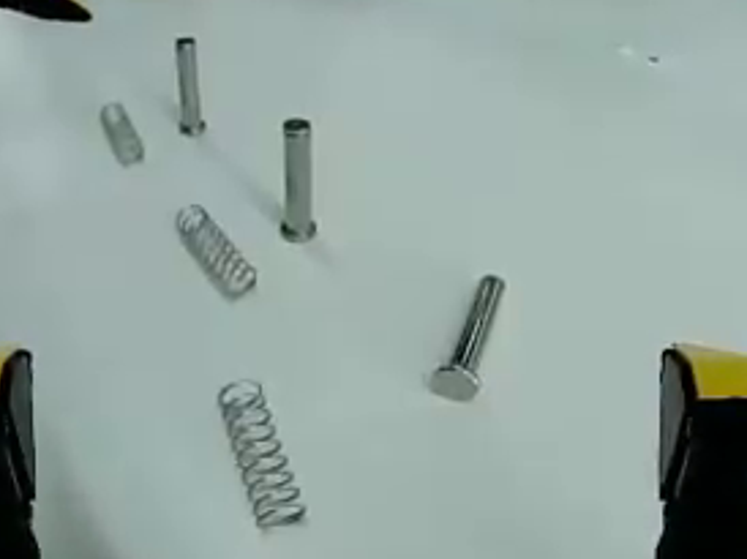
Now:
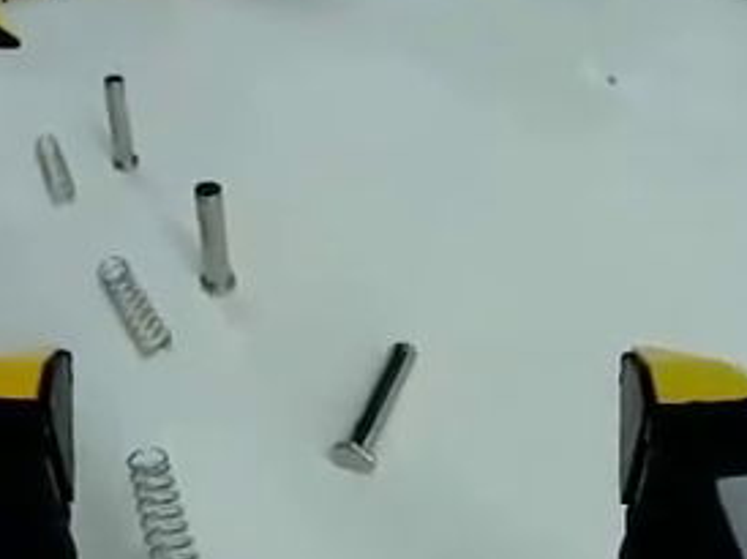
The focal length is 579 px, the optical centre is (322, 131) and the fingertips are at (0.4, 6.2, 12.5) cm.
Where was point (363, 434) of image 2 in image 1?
[463, 359]
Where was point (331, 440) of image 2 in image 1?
[432, 365]
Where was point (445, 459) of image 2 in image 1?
[541, 383]
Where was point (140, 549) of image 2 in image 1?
[238, 489]
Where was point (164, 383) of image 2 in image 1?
[253, 321]
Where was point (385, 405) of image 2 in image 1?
[481, 332]
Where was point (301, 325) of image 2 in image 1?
[386, 266]
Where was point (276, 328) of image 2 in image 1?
[361, 271]
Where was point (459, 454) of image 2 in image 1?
[554, 377]
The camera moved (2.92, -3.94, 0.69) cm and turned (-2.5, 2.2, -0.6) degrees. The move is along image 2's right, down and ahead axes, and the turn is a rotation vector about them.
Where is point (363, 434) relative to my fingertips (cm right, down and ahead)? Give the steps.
Same point in image 1: (463, 359)
Lens distortion: too large to triangulate
Estimated depth ~ 20.4 cm
Right of the camera ~ 1.6 cm
Down from the camera ~ 11.9 cm
From the fingertips = (right, down, depth) - fingertips = (1.6, 11.9, 20.4) - (0.4, 6.2, 12.5) = (1.2, 5.7, 7.9) cm
Would closing now pinch that exact spot? no
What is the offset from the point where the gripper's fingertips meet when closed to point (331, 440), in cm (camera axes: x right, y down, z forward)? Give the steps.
Same point in image 1: (432, 365)
Lens distortion: too large to triangulate
Estimated depth ~ 20.5 cm
Right of the camera ~ 0.3 cm
Down from the camera ~ 12.2 cm
From the fingertips = (right, down, depth) - fingertips = (0.3, 12.2, 20.5) - (0.4, 6.2, 12.5) = (-0.1, 6.0, 8.0) cm
Would closing now pinch that exact spot? no
